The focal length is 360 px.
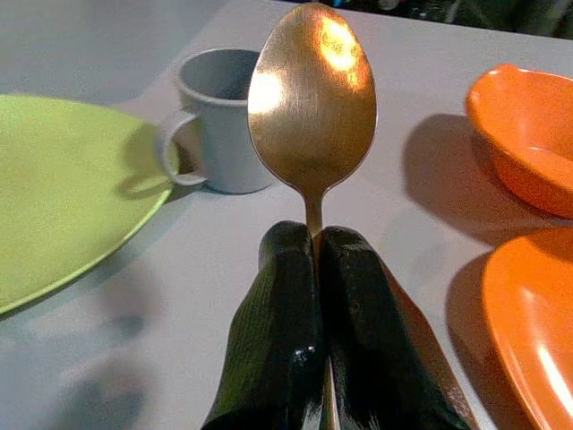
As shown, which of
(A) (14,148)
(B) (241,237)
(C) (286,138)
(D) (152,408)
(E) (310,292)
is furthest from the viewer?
(A) (14,148)

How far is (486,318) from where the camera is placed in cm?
19.0

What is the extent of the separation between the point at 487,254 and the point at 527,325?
56mm

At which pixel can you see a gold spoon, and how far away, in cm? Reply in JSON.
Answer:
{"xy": [312, 94], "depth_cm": 11.4}

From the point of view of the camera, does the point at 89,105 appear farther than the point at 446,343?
Yes

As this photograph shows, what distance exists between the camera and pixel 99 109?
1.018 ft

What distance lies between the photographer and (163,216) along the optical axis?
9.56 inches

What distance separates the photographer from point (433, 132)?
1.102 feet

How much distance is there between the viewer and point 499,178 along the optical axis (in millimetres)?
297

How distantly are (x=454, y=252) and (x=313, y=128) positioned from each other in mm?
171

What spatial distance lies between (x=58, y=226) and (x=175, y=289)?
90mm

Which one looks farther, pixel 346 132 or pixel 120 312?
pixel 120 312

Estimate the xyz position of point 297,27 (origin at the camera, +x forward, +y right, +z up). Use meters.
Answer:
(0.115, 0.003, 0.058)

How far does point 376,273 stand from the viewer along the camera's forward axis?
0.233ft

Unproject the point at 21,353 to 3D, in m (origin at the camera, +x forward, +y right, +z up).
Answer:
(0.177, -0.129, -0.069)

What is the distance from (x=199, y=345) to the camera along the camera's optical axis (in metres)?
0.186

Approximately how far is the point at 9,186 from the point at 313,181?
24.4cm

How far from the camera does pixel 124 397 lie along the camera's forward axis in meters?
0.167
